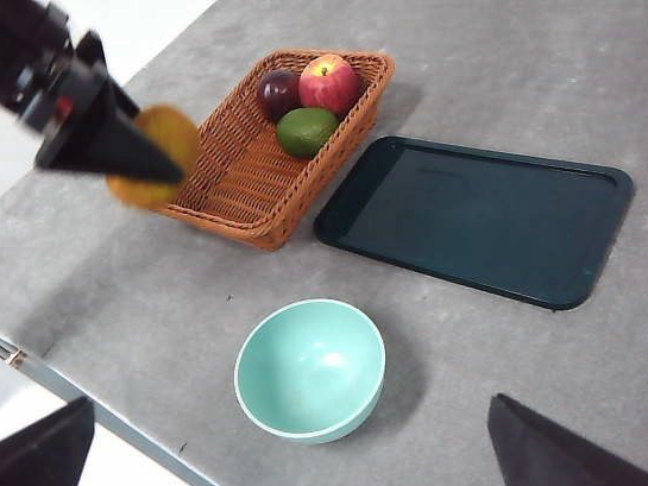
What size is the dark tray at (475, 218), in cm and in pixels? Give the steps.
True size ≈ 26.8 cm
Edges: (348, 173), (611, 246)
Size in pixels = √((611 - 348)² + (246 - 173)²) = 273 px
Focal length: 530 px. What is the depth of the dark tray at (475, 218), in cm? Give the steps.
Distance from the camera = focal length · true size / size in pixels = 530 · 26.8 / 273 = 52.0 cm
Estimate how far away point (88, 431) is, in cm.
12.1
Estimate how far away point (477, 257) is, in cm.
48.3
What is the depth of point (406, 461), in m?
0.399
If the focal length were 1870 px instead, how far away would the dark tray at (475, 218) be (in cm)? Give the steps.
Distance from the camera = focal length · true size / size in pixels = 1870 · 26.8 / 273 = 183.6 cm
